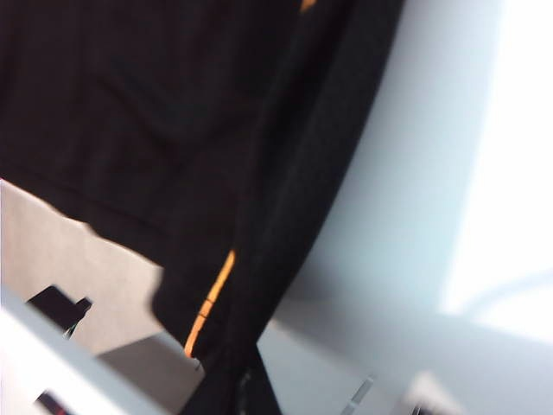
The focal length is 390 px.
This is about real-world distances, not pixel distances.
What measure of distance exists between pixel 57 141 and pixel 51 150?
0.035 ft

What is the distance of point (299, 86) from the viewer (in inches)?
5.89

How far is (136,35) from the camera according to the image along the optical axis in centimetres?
20.1

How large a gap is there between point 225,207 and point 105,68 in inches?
4.21

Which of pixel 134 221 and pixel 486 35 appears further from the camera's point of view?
pixel 134 221

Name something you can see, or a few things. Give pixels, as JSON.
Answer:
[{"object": "orange piping", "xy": [212, 298]}]

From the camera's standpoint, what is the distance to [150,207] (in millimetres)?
217

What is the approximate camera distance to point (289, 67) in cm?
14.9

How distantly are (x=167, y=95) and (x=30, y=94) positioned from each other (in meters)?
0.132

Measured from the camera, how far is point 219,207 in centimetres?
19.2

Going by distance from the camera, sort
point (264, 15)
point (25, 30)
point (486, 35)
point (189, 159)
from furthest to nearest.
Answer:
point (25, 30), point (189, 159), point (264, 15), point (486, 35)

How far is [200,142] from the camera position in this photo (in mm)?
190

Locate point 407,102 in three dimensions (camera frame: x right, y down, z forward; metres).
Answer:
(0.044, -0.036, 0.136)

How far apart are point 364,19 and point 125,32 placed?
132 millimetres

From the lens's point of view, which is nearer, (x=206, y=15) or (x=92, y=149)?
(x=206, y=15)

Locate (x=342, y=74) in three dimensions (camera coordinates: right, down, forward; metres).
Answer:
(0.022, -0.047, 0.140)

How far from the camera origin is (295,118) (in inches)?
6.09

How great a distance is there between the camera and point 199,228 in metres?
0.199
